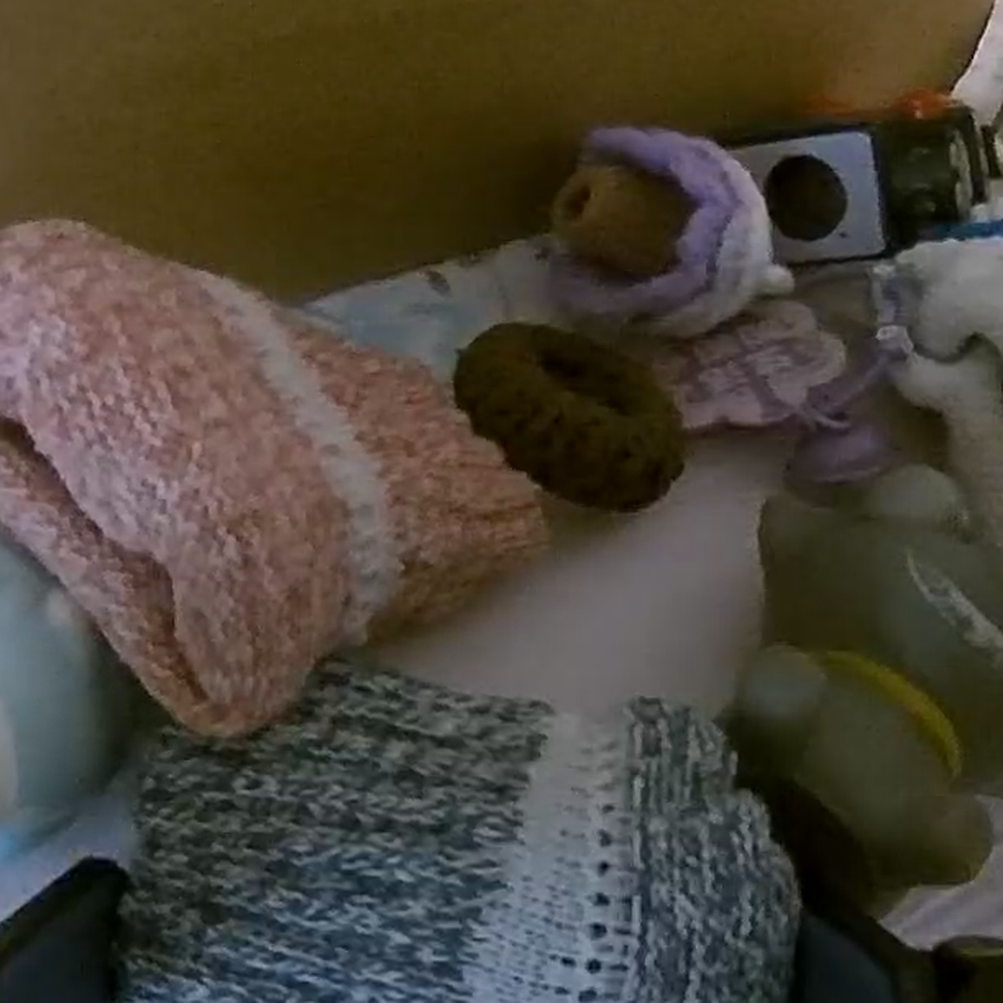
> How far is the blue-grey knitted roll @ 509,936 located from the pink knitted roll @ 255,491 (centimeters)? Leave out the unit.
5.5
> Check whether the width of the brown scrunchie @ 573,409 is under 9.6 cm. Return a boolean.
True
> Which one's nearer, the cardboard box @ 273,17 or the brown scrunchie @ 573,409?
cardboard box
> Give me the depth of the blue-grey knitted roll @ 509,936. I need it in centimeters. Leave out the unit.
12.2
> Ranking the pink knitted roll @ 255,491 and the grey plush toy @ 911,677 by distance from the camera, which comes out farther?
grey plush toy
